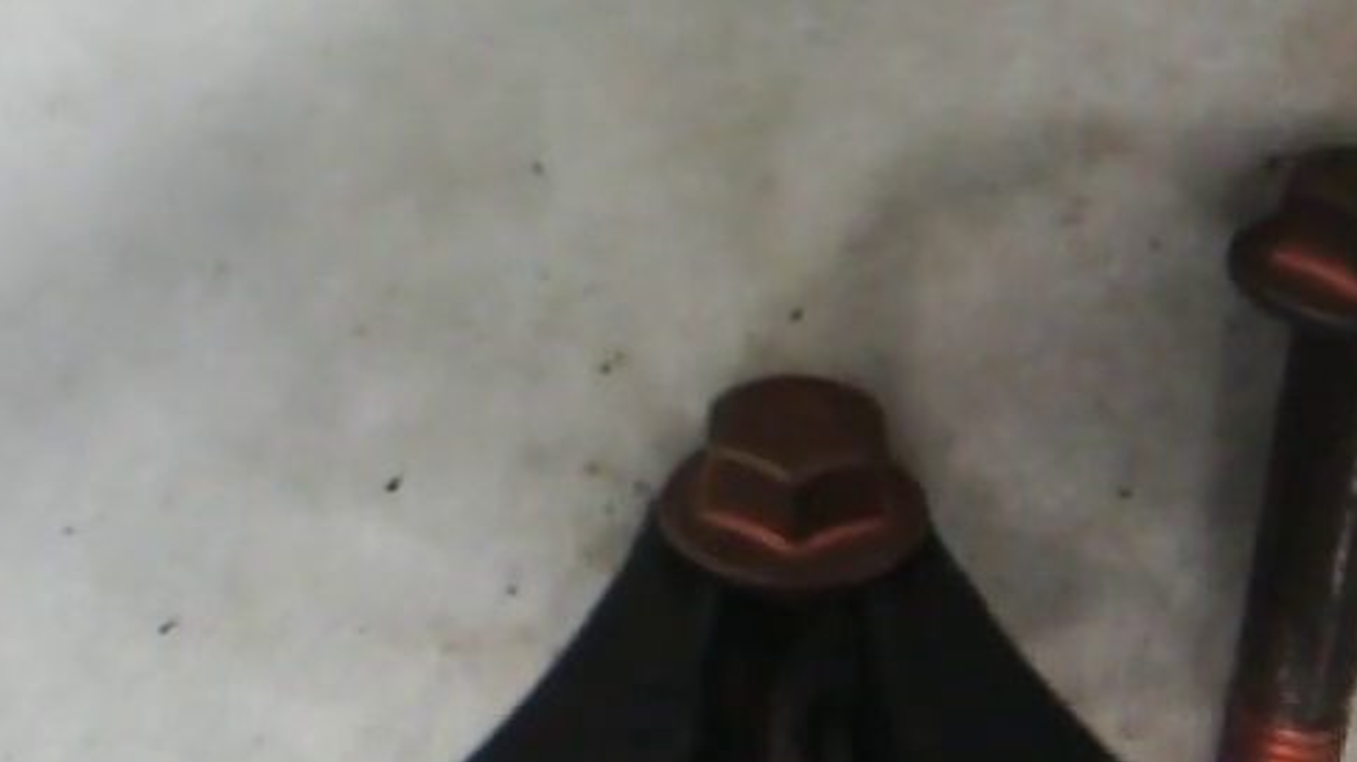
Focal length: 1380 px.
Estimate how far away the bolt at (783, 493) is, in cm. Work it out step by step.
Actual size: about 1.7 cm
Opposite edges: (677, 549), (886, 441)
Size in pixels = sqrt((886 - 677)^2 + (549 - 441)^2) = 235 px
Depth = focal length * actual size / size in pixels = 1380 * 1.7 / 235 = 10.0 cm
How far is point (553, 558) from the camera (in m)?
0.110
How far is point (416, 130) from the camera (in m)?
0.097
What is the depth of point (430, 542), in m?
0.109
